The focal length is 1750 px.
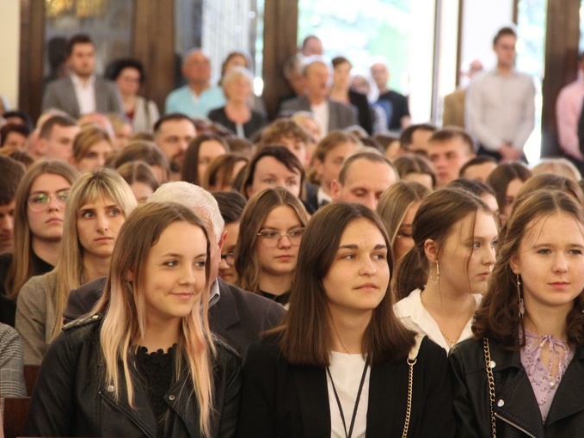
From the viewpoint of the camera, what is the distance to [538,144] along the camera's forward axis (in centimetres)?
1973

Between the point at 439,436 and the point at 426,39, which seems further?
the point at 426,39

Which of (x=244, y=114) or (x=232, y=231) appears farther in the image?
(x=244, y=114)

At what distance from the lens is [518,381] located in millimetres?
5215

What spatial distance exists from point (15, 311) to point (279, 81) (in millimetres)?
12442

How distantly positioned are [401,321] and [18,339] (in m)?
1.32

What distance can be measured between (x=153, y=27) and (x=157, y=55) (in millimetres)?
316

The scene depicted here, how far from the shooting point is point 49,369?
5141 millimetres

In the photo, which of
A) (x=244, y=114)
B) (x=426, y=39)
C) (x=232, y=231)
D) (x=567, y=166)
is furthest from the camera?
(x=426, y=39)

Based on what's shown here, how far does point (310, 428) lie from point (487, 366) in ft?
1.87

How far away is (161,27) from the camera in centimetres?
1925

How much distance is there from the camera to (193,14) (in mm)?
19453

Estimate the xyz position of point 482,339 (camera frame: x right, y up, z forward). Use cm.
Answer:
(59, -37, 539)

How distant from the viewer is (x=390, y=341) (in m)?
5.34

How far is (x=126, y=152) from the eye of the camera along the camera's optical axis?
11.0m

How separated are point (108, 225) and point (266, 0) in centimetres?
1252

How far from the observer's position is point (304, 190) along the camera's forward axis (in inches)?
425

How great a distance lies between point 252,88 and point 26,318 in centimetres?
1001

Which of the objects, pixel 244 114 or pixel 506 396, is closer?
pixel 506 396

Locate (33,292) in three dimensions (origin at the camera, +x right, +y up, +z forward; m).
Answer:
(-1.05, -0.30, 7.12)

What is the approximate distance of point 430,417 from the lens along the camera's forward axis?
5203mm

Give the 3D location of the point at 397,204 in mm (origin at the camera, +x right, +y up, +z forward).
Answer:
(477, 66, 7886)

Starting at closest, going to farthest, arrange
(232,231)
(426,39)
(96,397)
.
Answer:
(96,397)
(232,231)
(426,39)
